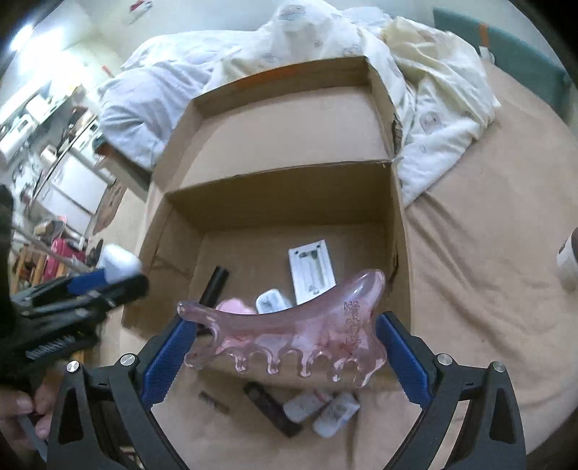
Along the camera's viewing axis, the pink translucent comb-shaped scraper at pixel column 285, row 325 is 97 mm out.
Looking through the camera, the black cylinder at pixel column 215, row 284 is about 281 mm away.
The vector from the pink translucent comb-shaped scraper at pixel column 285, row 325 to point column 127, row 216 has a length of 1950 mm.
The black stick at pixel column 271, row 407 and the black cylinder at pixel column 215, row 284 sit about 169 mm from each other.
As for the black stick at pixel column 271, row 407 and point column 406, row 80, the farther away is point column 406, row 80.
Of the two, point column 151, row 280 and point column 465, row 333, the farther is point column 151, row 280.
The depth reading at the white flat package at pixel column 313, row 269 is 244 mm.
